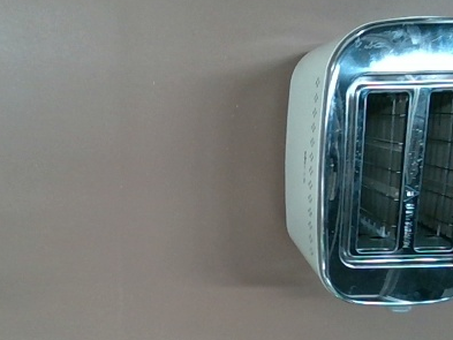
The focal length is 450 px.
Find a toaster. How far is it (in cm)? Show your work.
Pixel: (399, 103)
Endpoints: (385, 305), (404, 19)
Size in pixels = √((404 - 385)² + (305 - 19)²) = 287 px
Real size ≈ 24.6 cm
Distance from the camera = focal length × real size / size in pixels = 450 × 24.6 / 287 = 38.6 cm
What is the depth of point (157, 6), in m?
0.519
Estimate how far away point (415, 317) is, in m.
0.607
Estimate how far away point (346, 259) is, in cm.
40.1
